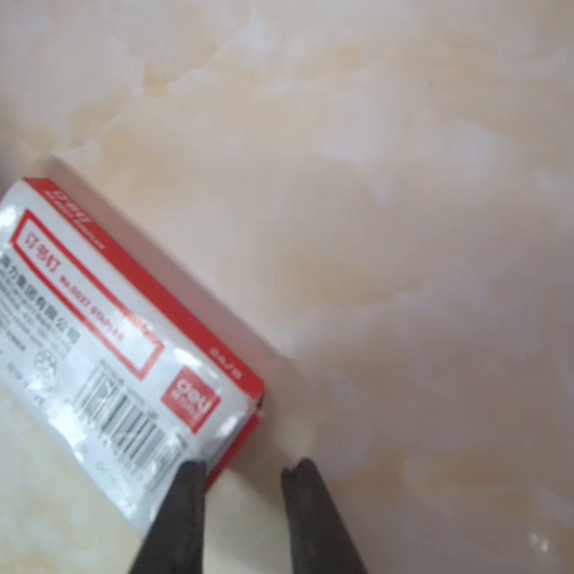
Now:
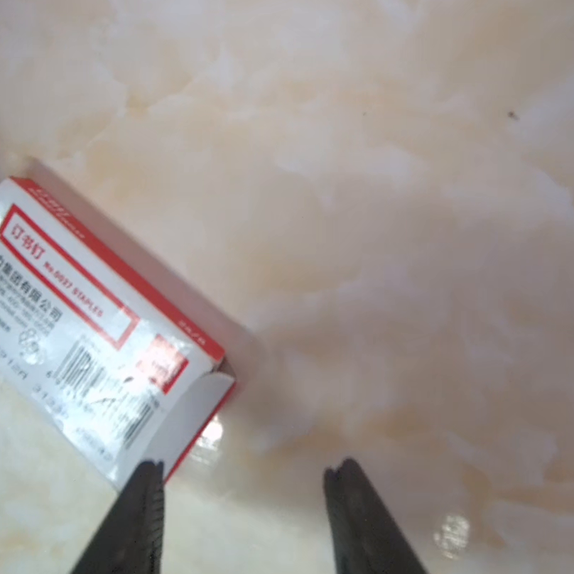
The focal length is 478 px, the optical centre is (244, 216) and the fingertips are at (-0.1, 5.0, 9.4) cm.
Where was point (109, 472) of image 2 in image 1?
[126, 508]
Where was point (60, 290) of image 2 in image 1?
[77, 309]
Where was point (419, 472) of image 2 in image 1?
[499, 531]
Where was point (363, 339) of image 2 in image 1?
[428, 364]
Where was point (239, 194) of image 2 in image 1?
[273, 186]
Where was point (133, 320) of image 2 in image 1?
[157, 347]
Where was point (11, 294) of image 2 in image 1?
[25, 310]
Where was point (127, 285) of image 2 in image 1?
[150, 305]
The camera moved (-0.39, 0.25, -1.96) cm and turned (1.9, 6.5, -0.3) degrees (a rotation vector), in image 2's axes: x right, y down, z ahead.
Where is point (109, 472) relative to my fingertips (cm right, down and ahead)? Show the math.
In image 1: (126, 508)
Lens distortion: small
With the camera's turn undone = (126, 508) rotated by (-1.9, -6.5, 0.3) degrees = (62, 541)
Disparity in y = 541 - 472 = 69 px
Pixels from centre = 541 - 216 = 325 px
Depth = (focal length * move down - pixels from centre * move ahead) / disparity = (478 * 0.25 - 325 * (-1.96)) / 69 = (119.5 - (-637)) / 69 = 756.5 / 69 = 11.0 cm
Right of the camera: about -3.1 cm
Down from the camera: about 5.5 cm
From the fingertips = (right, down, depth) - fingertips = (-3.1, 5.5, 11.0) - (-0.1, 5.0, 9.4) = (-3.0, 0.5, 1.6) cm
Is that point where the fingertips would close? maybe
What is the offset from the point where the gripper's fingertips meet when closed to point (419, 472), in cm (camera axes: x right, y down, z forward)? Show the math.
In image 1: (499, 531)
Lens distortion: small
With the camera's turn undone = (499, 531) rotated by (-1.9, -6.5, 0.3) degrees = (436, 538)
Disparity in y = 538 - 472 = 66 px
Pixels from centre = 538 - 216 = 322 px
Depth = (focal length * move down - pixels from centre * move ahead) / disparity = (478 * 0.25 - 322 * (-1.96)) / 66 = (119.5 - (-631.12)) / 66 = 750.62 / 66 = 11.4 cm
Right of the camera: about 4.2 cm
Down from the camera: about 5.7 cm
From the fingertips = (right, down, depth) - fingertips = (4.2, 5.7, 11.4) - (-0.1, 5.0, 9.4) = (4.3, 0.7, 2.0) cm
Is that point where the fingertips would close? maybe
